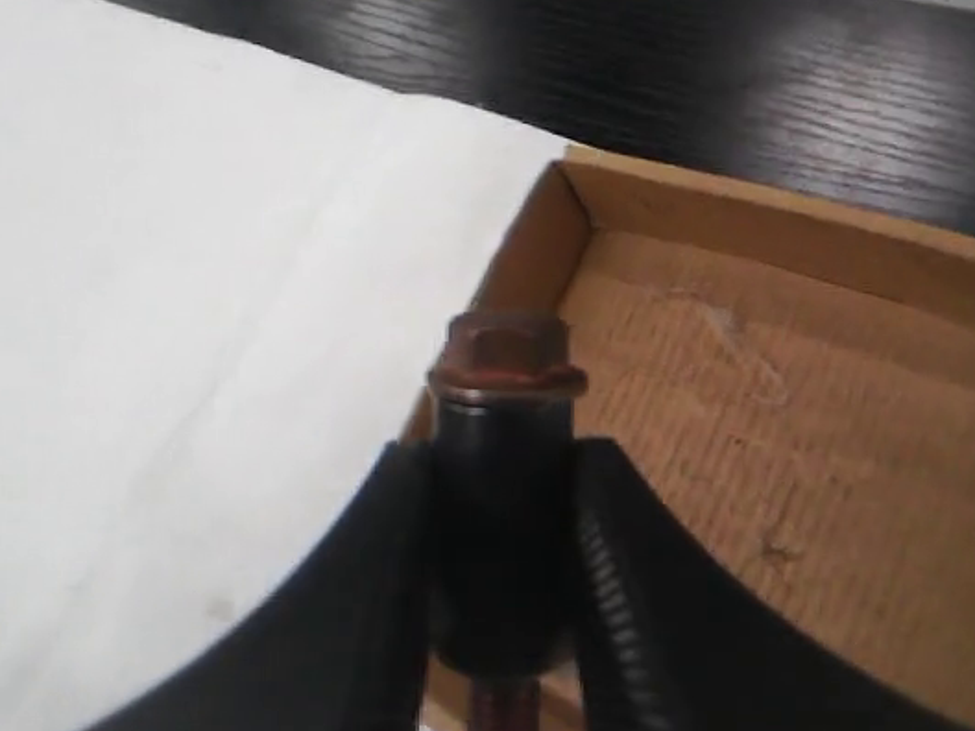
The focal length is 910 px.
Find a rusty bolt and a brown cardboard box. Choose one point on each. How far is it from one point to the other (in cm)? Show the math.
Rusty bolt: pixel (497, 357), depth: about 10.8 cm
Brown cardboard box: pixel (852, 390), depth: about 25.0 cm
Gap in the image plane: about 10.0 cm
Depth gap = 25.0 - 10.8 = 14.2 cm
Distance = sqrt(gap in the image plane^2 + depth gap^2) = sqrt(10.0^2 + 14.2^2) = 17.4 cm
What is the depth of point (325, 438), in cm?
31.7
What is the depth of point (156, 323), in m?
0.372
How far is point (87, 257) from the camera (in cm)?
40.6
